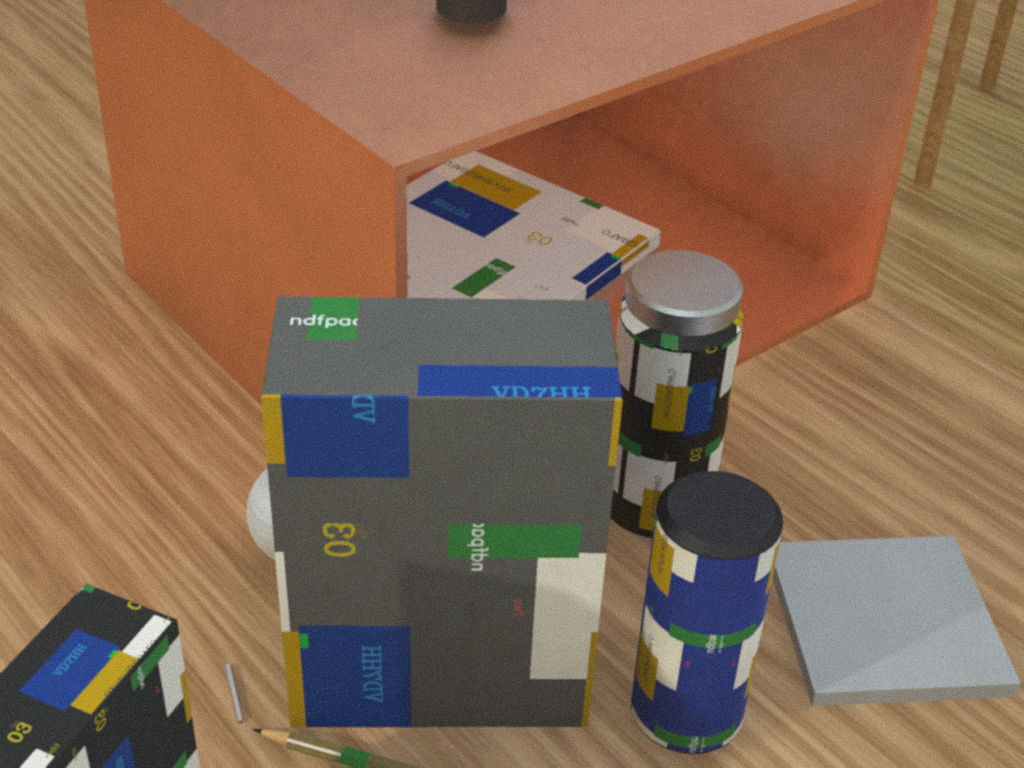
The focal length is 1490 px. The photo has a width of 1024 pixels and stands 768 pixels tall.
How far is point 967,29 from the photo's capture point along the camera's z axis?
2.121 meters

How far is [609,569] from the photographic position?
77.5cm

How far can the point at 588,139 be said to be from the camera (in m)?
1.118

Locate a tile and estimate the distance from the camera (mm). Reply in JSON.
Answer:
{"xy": [889, 622], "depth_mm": 740}

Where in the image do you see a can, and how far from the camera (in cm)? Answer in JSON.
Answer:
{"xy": [704, 609], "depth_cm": 62.0}

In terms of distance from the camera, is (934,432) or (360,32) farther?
(934,432)

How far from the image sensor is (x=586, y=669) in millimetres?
668

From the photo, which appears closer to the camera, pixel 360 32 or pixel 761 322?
pixel 360 32

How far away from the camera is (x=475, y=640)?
654 millimetres

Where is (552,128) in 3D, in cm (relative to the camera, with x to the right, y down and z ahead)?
(3.1, -19.4, 113.0)

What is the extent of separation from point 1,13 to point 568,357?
2.859 feet

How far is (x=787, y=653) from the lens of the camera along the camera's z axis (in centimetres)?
73.5

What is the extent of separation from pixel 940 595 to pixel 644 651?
0.606 ft

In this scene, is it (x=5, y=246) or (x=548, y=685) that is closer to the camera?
(x=548, y=685)

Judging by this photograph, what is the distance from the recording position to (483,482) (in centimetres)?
59.6

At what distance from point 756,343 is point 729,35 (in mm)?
227

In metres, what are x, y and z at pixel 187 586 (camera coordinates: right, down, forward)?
(-0.165, 0.103, 0.755)

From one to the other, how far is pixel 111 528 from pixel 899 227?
1.635 metres

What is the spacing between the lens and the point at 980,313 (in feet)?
6.636
